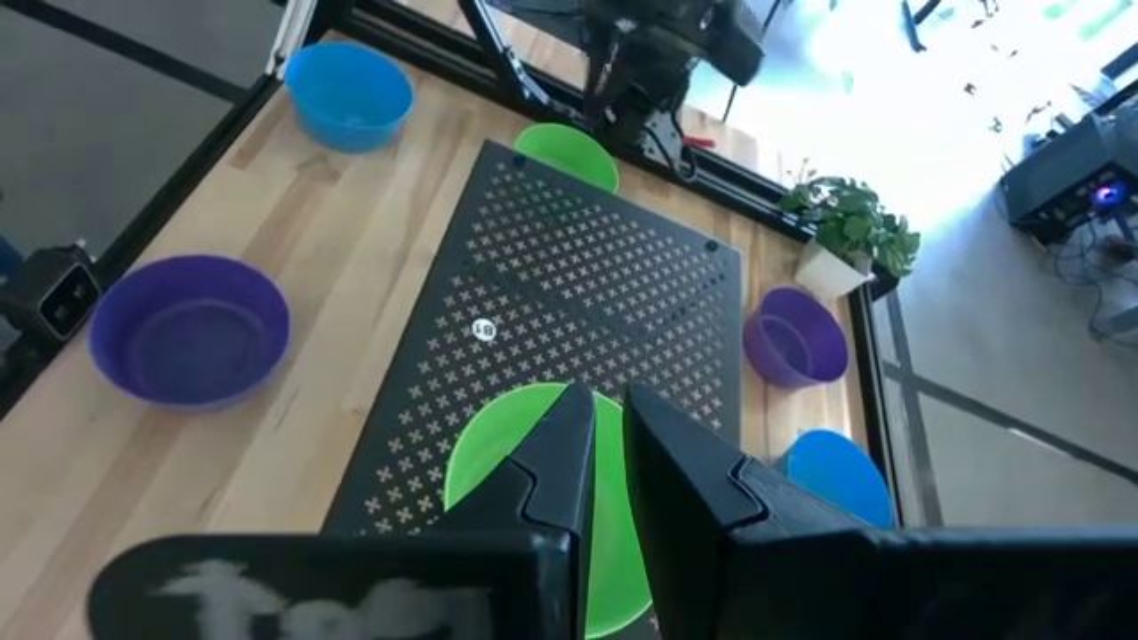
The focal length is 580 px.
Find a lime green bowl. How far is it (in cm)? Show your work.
Position in the image: (559, 144)
Endpoints: (524, 130), (618, 172)
Apparent size = sqrt((618 - 524)^2 + (172 - 130)^2) = 103 px
Real size ≈ 11.3 cm
Distance from the camera = focal length * real size / apparent size = 580 * 11.3 / 103 = 63.6 cm
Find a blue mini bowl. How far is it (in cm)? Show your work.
Position in the image: (352, 96)
Endpoints: (292, 97), (411, 97)
Apparent size = 411 - 292 = 119 px
Real size ≈ 11.5 cm
Distance from the camera = focal length * real size / apparent size = 580 * 11.5 / 119 = 56.1 cm
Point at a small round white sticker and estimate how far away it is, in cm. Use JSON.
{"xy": [484, 329], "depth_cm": 35.5}
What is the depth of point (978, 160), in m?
3.420
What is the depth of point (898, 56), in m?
3.861
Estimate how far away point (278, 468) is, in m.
0.410
